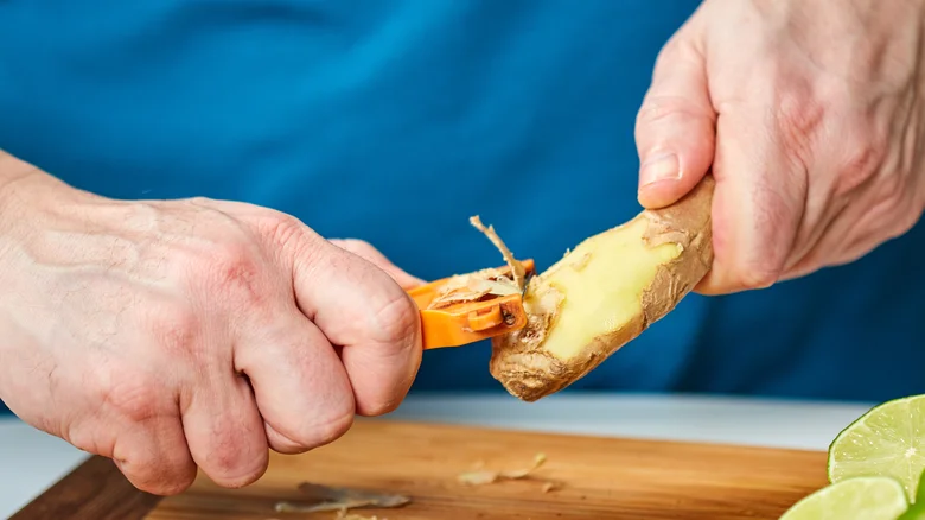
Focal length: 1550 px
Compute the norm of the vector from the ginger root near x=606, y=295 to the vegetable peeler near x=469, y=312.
That's roughly 0.063 m.
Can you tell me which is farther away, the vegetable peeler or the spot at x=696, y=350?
Farther: the spot at x=696, y=350
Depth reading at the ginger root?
I'd say 0.573 m.
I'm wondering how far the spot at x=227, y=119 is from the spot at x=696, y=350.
0.248 m
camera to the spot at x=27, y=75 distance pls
Approximately 0.688 m.
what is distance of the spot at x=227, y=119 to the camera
Somewhere near 0.699 m.
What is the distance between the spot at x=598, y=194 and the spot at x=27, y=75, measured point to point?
0.265 m or so.
